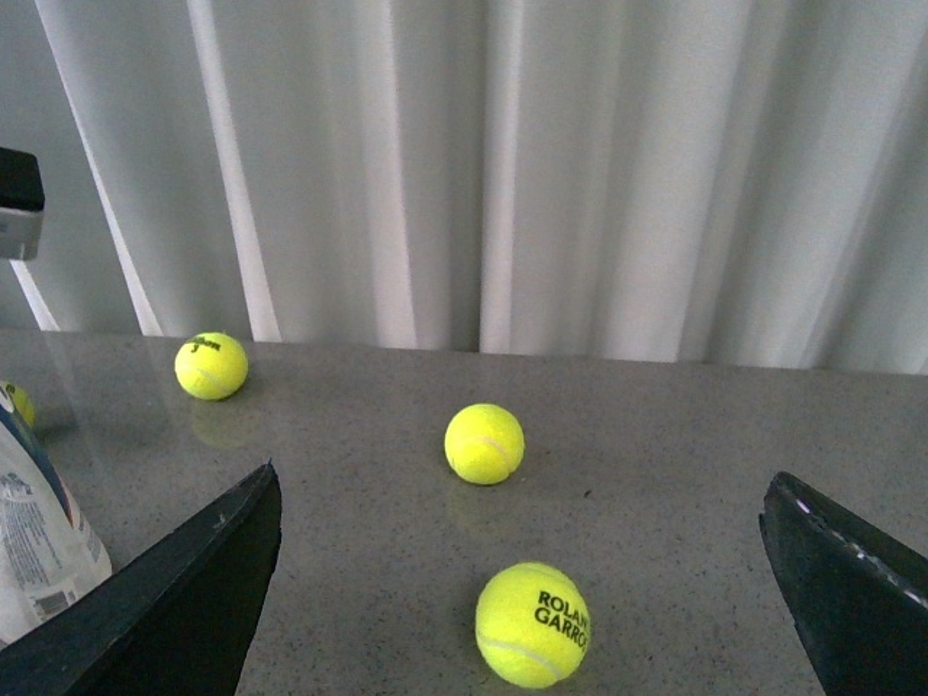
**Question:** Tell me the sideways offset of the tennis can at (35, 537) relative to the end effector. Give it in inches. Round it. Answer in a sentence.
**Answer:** The left/right gap between the gripper fingers and the tennis can at (35, 537) measures 9 in left.

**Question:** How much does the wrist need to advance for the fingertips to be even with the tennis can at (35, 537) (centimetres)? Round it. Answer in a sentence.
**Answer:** Along where the gripper points, the separation between its tips and the tennis can at (35, 537) is 13 cm.

